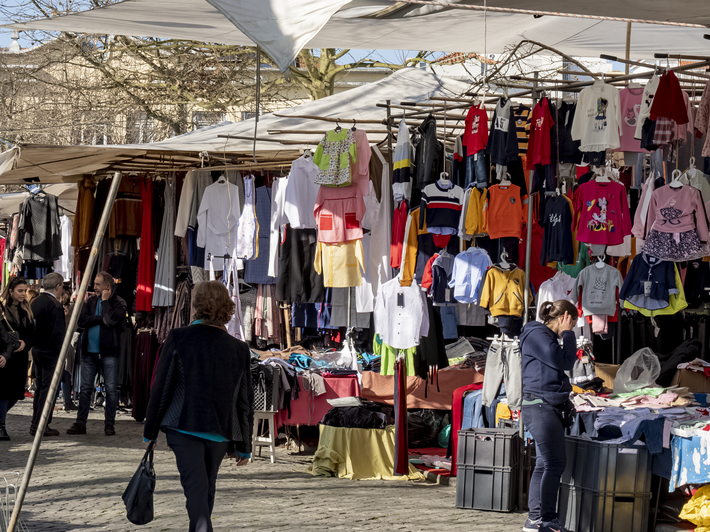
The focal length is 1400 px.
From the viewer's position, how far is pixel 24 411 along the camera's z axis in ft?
61.4

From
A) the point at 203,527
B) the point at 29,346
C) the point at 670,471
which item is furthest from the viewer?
the point at 29,346

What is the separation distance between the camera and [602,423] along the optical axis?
11103 millimetres

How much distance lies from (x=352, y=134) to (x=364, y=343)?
2.61 m

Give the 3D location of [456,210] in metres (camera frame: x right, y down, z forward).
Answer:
(0.92, -0.50, 12.89)

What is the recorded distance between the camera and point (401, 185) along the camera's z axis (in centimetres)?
1296

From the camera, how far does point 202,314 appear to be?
889 cm

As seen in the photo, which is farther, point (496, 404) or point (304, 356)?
point (304, 356)

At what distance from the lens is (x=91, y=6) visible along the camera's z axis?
2238cm

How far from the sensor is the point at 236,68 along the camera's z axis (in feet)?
74.4

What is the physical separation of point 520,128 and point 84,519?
5.05m

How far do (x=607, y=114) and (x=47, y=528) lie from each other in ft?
17.8

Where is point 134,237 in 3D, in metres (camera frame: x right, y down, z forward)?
(-2.66, -0.36, 16.83)

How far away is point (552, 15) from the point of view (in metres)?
8.82

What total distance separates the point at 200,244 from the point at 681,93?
605 cm

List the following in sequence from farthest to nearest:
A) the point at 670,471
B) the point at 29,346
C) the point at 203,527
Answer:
the point at 29,346
the point at 670,471
the point at 203,527

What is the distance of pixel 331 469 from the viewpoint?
1362 cm

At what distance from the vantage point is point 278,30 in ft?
29.3

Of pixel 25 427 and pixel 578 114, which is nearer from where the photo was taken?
pixel 578 114

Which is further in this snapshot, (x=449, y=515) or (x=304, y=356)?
(x=304, y=356)

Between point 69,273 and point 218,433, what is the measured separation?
9.84 metres

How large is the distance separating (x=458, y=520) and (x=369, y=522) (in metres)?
0.79

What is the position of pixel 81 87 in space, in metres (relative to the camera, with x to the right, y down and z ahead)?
(-4.53, -2.98, 23.05)
